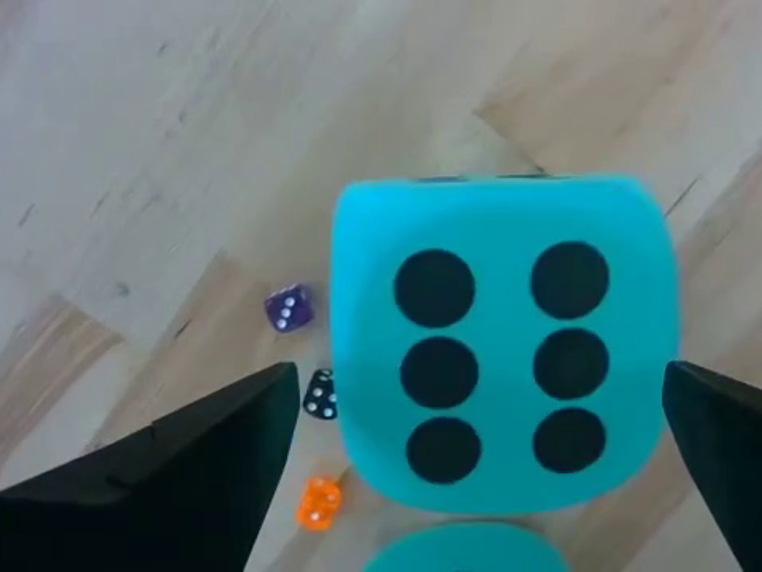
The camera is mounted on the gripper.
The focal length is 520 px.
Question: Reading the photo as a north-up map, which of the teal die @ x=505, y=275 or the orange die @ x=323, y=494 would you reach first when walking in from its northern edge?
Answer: The teal die.

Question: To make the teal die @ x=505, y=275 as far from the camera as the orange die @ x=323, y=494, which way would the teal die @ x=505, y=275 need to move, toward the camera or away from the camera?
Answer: Away from the camera.

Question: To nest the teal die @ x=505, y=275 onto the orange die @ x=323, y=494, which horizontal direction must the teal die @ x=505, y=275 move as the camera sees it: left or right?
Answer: Left.

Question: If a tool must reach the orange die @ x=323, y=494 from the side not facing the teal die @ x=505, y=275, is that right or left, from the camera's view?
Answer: Left.

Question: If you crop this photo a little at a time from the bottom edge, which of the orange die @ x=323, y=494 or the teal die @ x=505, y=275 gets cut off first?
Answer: The orange die.

